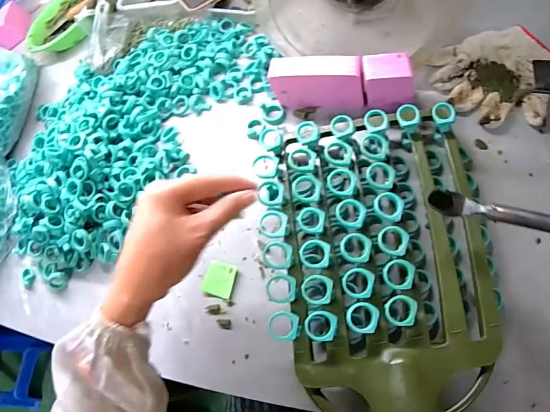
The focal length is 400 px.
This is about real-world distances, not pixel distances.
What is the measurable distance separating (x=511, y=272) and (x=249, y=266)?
11.69 inches

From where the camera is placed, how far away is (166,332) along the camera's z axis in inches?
17.70

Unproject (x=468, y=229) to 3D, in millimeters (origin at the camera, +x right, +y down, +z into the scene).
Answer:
(191, 18, 360)

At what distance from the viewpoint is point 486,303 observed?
1.075 feet

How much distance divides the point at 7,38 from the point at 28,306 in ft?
2.414

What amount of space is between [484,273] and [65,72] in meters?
0.784

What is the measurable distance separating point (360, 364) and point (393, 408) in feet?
0.173

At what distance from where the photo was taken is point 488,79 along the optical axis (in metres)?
0.449

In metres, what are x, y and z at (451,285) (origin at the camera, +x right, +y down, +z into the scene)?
(0.166, 0.070, 0.341)

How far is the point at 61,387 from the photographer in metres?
0.264

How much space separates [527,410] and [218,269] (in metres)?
0.387

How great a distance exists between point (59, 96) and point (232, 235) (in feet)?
1.588

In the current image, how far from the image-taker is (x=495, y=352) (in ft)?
1.022

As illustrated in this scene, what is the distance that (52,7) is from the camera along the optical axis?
736 millimetres

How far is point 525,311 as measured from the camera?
35.7 centimetres

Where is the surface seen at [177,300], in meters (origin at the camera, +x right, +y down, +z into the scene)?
(-0.118, 0.112, 0.462)

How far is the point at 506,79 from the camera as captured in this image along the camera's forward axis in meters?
0.450

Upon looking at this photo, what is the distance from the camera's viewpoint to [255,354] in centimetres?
41.4
